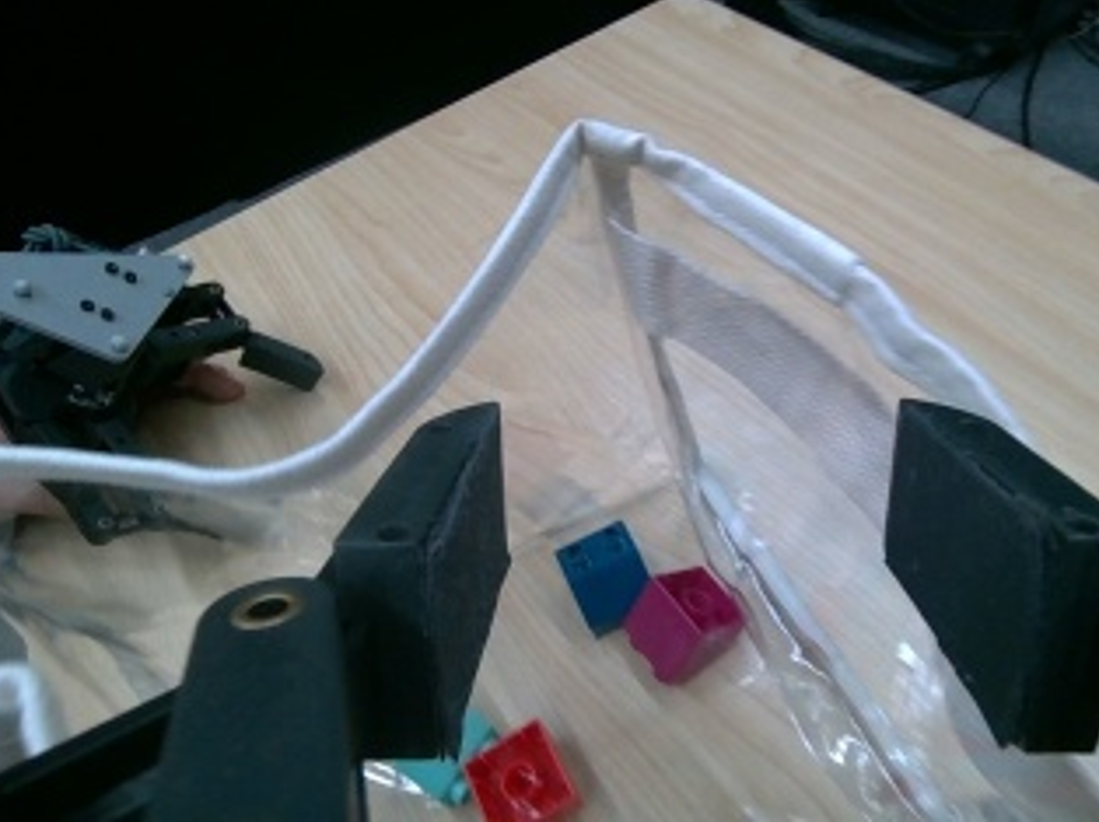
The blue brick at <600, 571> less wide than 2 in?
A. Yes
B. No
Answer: A
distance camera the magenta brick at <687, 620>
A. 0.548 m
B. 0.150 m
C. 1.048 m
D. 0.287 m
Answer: D
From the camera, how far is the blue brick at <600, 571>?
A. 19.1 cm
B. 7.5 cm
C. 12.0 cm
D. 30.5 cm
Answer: D
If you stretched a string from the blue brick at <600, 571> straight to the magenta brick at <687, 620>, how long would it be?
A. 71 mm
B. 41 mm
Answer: B
